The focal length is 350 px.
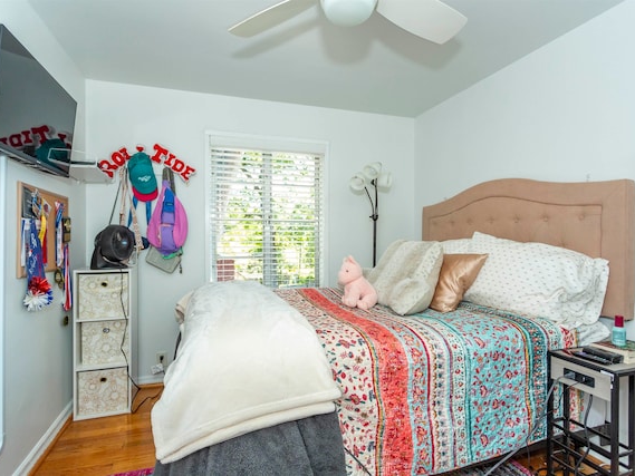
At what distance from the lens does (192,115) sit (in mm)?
2977

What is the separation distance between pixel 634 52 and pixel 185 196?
10.0ft

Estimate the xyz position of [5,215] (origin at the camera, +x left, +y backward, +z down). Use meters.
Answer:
(1.42, -1.56, -0.10)

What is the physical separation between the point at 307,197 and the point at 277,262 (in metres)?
0.69

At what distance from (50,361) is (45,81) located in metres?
1.59

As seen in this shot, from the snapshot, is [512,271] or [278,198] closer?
[512,271]

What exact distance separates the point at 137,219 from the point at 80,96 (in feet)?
3.28

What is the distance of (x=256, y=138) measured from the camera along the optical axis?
3134mm

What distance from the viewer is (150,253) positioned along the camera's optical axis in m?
2.84

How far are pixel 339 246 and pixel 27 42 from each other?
8.60 feet

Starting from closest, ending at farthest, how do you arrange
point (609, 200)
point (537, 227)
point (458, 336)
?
point (458, 336) → point (609, 200) → point (537, 227)

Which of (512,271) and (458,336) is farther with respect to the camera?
(512,271)

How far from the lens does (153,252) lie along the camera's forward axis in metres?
2.84

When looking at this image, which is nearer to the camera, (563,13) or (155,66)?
(563,13)

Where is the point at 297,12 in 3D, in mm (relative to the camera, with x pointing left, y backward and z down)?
(105, -1794, -1170)

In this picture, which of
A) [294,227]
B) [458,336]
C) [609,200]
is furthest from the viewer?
[294,227]

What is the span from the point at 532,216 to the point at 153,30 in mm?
2619

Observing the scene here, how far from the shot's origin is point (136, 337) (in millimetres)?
2770

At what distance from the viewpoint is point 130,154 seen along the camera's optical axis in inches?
111

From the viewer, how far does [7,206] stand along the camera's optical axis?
1589mm

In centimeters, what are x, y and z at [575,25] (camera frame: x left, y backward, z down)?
(-150, -202, -124)

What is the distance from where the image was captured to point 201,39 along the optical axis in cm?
217

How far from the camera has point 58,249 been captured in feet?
6.83
